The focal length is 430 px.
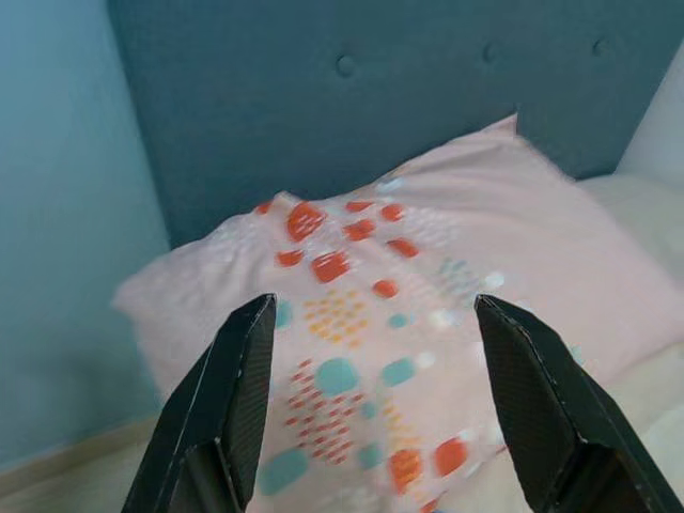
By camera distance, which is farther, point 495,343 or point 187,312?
point 187,312

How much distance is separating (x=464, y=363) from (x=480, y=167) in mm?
301

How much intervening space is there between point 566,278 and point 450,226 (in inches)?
5.28

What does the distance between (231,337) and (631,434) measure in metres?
0.07

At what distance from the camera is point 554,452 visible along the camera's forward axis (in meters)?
0.07

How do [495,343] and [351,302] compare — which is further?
[351,302]

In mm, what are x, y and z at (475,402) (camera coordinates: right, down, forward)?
(111, 123, 360)

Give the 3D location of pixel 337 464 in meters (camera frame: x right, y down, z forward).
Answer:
(-0.002, 0.153, 0.316)

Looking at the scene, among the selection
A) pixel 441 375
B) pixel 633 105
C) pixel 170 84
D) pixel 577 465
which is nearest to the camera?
pixel 577 465

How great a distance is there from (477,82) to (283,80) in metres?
0.28

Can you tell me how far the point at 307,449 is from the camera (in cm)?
31.8

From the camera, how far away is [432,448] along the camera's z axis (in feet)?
1.12

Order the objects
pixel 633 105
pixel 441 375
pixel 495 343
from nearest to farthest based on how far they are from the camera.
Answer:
pixel 495 343, pixel 441 375, pixel 633 105

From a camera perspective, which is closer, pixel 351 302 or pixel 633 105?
pixel 351 302

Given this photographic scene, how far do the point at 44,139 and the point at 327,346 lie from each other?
406mm

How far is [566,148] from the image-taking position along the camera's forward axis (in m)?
0.80

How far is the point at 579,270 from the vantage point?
18.63 inches

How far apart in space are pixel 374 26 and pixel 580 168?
581 mm

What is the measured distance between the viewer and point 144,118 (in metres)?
0.45

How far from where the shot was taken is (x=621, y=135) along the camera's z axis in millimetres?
852

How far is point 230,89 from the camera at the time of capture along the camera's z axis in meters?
0.46

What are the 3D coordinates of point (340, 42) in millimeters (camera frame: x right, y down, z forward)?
(0, -231, 476)

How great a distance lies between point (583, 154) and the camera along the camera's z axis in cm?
83.3
